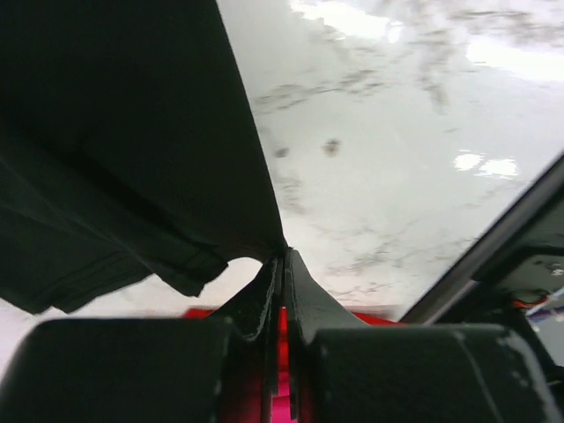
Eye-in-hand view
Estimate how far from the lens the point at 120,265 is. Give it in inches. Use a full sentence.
In camera coordinates, the point at 120,265 has a depth of 8.6 in.
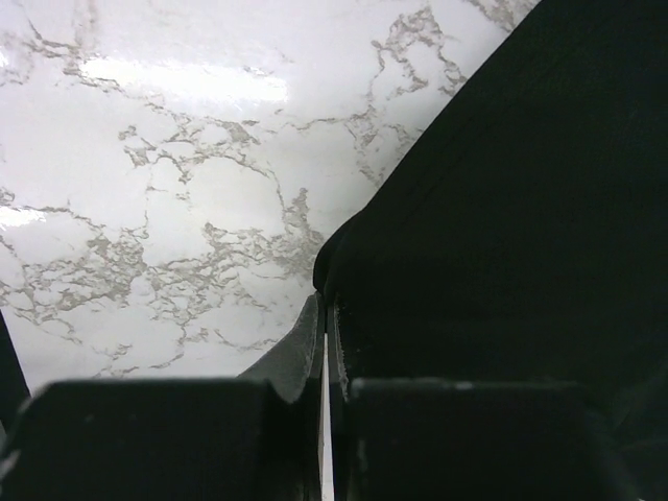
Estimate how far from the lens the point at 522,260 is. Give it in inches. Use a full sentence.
In camera coordinates, the point at 522,260 has a depth of 5.4 in.
